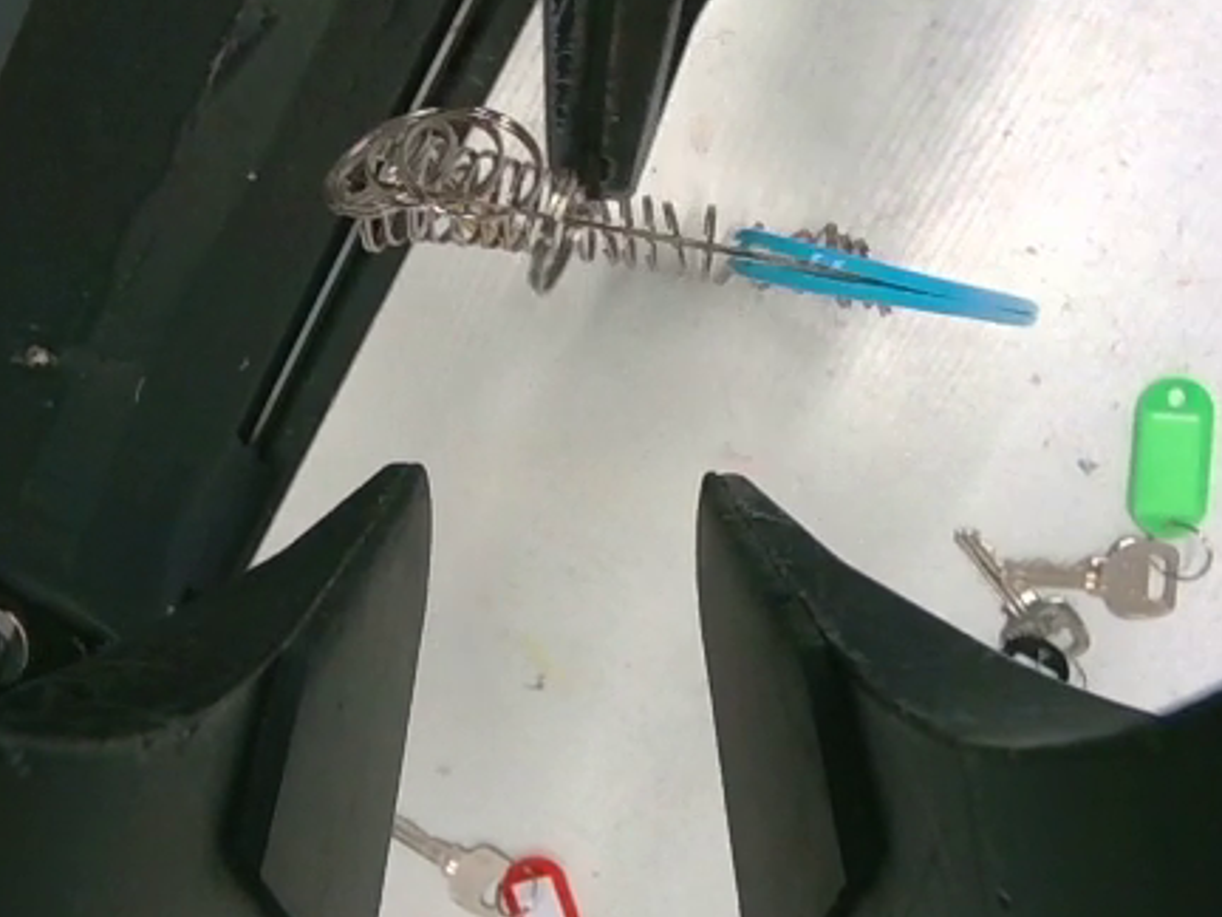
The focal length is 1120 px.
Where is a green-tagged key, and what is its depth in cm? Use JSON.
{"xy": [1175, 411], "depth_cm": 33.6}
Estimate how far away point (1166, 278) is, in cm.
33.6
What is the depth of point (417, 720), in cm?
38.5
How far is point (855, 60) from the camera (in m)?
0.34
